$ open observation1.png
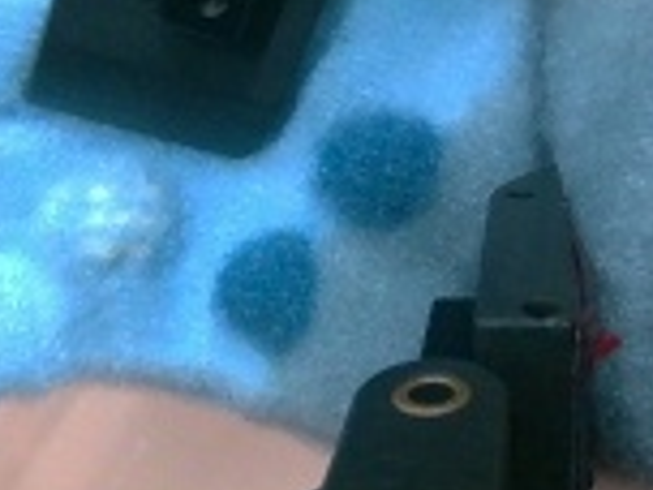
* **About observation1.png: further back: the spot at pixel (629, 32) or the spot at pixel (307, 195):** The spot at pixel (307, 195).
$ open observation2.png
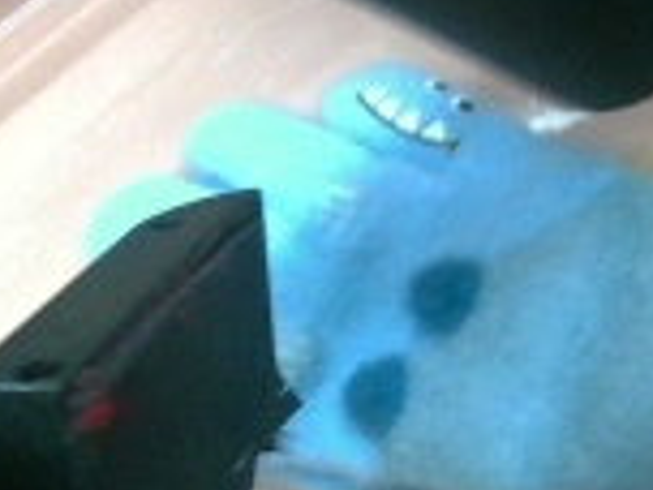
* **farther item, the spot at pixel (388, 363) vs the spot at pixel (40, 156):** The spot at pixel (40, 156).
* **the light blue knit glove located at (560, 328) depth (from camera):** 0.150 m.
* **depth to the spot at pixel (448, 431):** 0.150 m.
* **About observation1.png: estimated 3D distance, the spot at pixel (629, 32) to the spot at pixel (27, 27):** 0.061 m.
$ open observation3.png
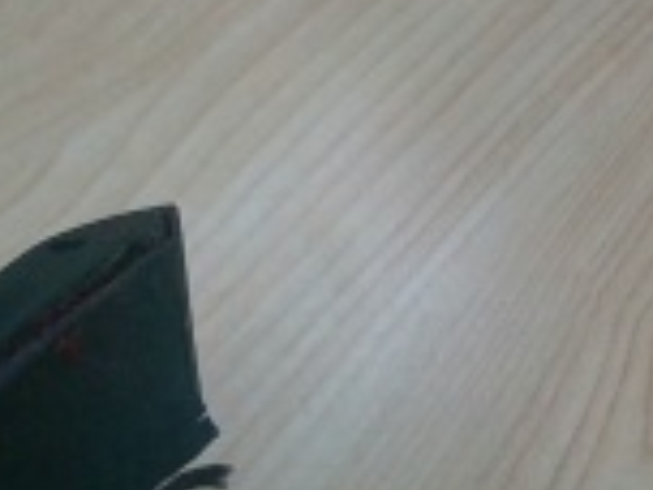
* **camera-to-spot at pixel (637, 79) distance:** 0.204 m.
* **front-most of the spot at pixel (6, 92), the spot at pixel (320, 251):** The spot at pixel (320, 251).
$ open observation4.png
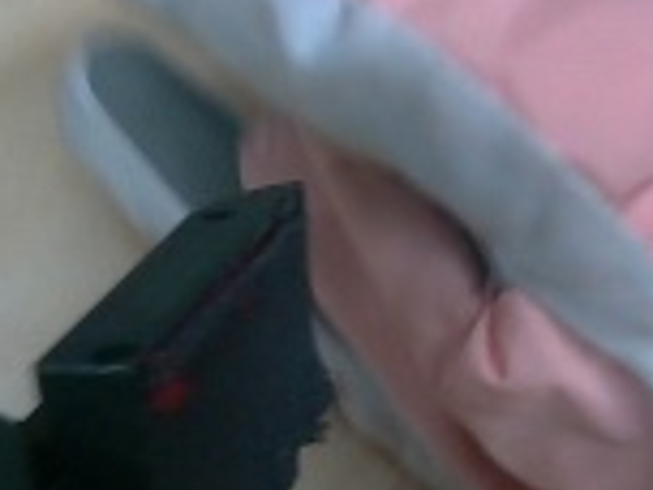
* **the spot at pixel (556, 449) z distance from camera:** 0.094 m.
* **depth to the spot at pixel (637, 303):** 0.084 m.
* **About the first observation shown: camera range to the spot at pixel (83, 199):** 0.109 m.
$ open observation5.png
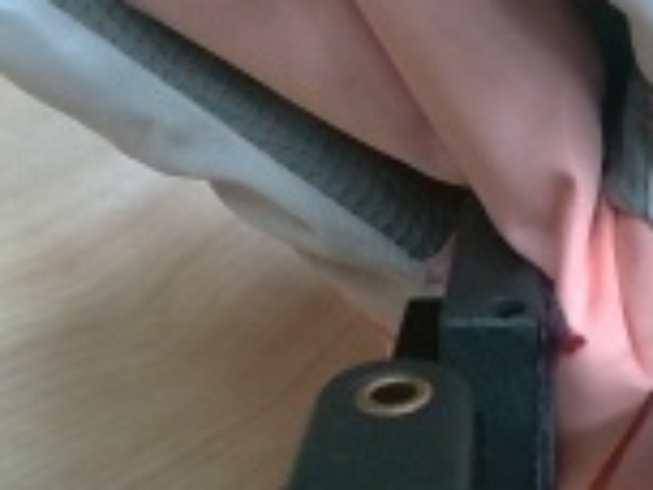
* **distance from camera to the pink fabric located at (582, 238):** 0.083 m.
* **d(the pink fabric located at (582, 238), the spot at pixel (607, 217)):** 0.004 m.
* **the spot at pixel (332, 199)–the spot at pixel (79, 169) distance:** 0.123 m.
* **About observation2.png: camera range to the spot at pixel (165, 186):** 0.200 m.
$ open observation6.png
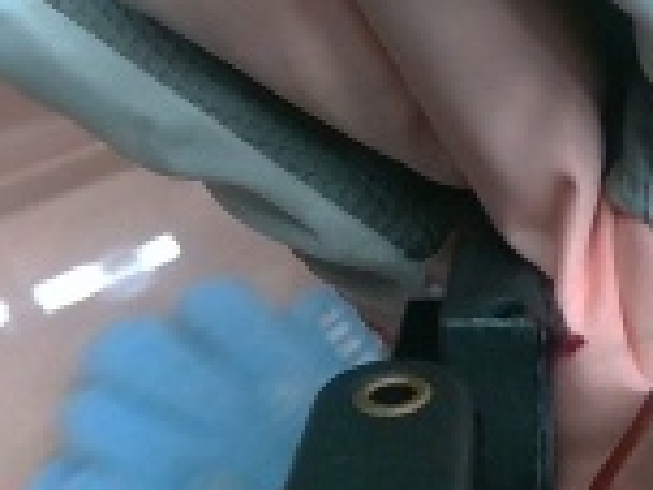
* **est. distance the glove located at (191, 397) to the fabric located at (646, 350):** 0.187 m.
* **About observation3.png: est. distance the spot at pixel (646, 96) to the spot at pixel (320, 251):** 0.082 m.
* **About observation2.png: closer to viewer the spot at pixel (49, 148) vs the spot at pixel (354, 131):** The spot at pixel (354, 131).
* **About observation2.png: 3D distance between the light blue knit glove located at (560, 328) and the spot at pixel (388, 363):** 0.029 m.
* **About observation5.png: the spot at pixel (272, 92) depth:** 0.099 m.
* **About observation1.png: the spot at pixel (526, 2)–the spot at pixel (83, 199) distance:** 0.053 m.
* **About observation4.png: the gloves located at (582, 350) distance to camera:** 0.090 m.
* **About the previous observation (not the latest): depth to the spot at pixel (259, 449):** 0.197 m.
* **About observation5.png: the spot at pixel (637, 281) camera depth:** 0.083 m.
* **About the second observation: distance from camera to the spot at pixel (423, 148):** 0.177 m.
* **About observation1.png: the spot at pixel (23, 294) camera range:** 0.110 m.
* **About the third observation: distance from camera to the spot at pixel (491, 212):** 0.184 m.
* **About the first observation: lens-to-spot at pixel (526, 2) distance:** 0.103 m.
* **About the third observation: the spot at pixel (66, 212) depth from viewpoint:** 0.194 m.
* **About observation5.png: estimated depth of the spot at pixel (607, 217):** 0.084 m.
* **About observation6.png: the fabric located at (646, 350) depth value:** 0.084 m.
